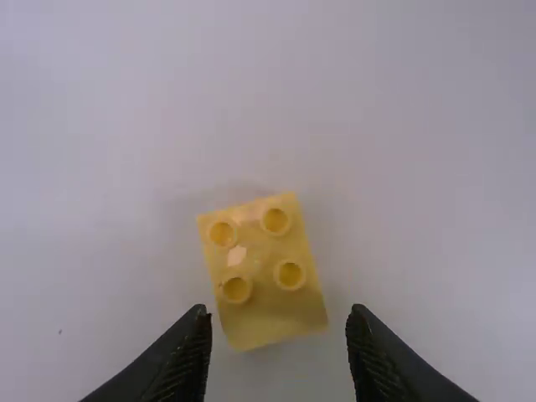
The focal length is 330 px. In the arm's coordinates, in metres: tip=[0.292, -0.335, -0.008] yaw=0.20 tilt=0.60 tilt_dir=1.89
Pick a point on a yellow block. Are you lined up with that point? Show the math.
Yellow block: pixel (261, 266)
Where the gripper would land, going straight down: (276, 322)
Offset right in the image ≈ -0.004 m
Offset up in the image ≈ 0.017 m
Image right, in the arm's axes = (cos(yaw), sin(yaw)) = (cos(0.20), sin(0.20)) = (0.980, 0.199)
Image up, in the arm's axes = (-sin(yaw), cos(yaw)) = (-0.199, 0.980)
Move = offset right × image right + offset up × image up = -0.004 × (0.980, 0.199) + 0.017 × (-0.199, 0.980) = (-0.007, 0.016) m
New position = tip + move = (0.292, -0.335) + (-0.007, 0.016) = (0.285, -0.319) m
Length of the move = √((-0.007)² + 0.016²) = 0.017 m
Lined up (within 0.02 m)? 0.017 < 0.02, so yes
